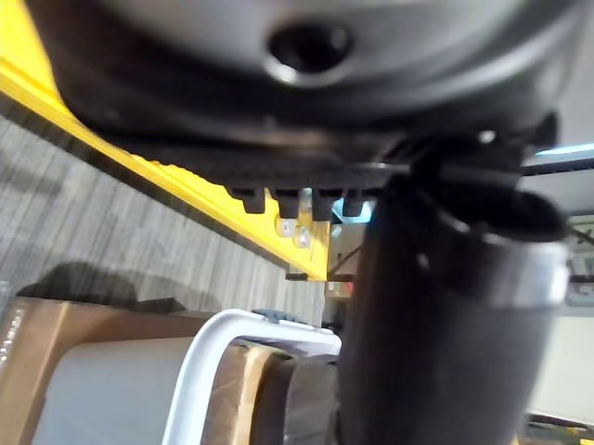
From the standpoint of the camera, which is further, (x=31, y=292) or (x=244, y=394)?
(x=31, y=292)

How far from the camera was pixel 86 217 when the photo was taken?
0.665m

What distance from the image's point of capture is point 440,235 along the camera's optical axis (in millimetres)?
47

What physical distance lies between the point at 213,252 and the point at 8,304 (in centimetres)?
55.6

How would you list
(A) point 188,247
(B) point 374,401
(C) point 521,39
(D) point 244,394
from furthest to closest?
(A) point 188,247 → (D) point 244,394 → (B) point 374,401 → (C) point 521,39

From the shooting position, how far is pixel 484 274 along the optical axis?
45mm

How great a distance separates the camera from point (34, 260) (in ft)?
1.882

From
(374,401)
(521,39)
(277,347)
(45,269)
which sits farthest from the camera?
(45,269)

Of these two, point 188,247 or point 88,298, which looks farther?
point 188,247

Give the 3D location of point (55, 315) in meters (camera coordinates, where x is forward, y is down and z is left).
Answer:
(0.481, 0.136, 0.445)

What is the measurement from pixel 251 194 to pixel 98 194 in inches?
30.98

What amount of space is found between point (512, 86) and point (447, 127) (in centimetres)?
1.0

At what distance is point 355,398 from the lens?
0.064m

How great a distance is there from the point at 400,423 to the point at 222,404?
31.6 cm

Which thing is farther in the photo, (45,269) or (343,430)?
(45,269)

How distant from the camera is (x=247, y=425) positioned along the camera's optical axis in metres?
0.318

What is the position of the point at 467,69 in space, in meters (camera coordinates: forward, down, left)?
(0.042, -0.025, -0.024)

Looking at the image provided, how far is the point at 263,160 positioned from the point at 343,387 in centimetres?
5.7

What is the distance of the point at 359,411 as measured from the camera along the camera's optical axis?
0.062 metres

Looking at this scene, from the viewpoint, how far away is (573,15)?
0.120ft

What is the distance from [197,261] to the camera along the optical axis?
37.84 inches

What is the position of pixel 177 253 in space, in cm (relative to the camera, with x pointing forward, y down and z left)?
(89.2, 5.0, 42.4)

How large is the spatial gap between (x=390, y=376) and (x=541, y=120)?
56 mm
